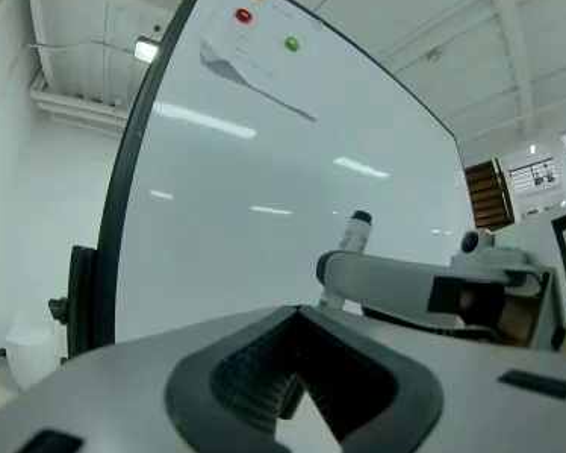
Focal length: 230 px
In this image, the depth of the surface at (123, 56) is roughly 150 centimeters.
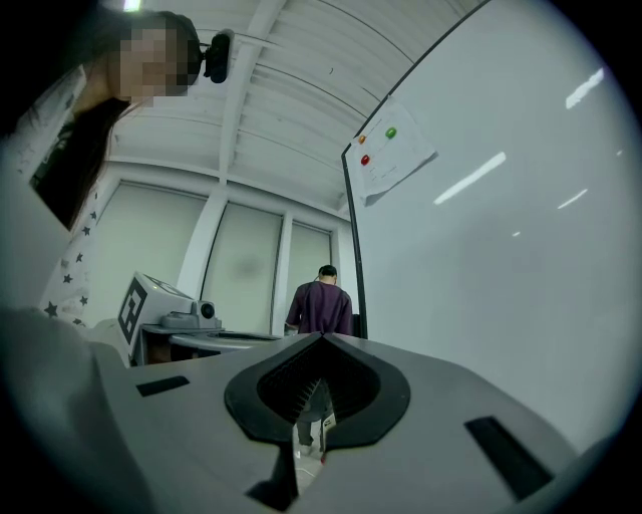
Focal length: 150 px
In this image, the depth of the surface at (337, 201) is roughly 237 centimeters.
